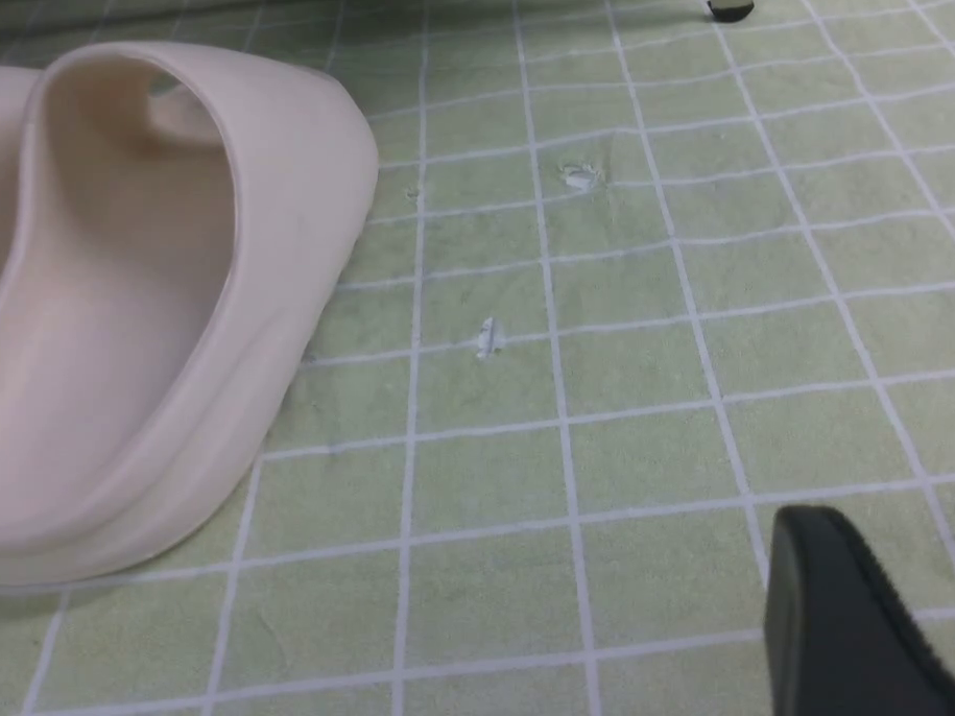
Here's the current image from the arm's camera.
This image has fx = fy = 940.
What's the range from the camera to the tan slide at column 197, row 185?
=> 371 millimeters.
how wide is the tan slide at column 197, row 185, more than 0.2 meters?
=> No.
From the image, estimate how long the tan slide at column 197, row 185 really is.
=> 173 millimeters.
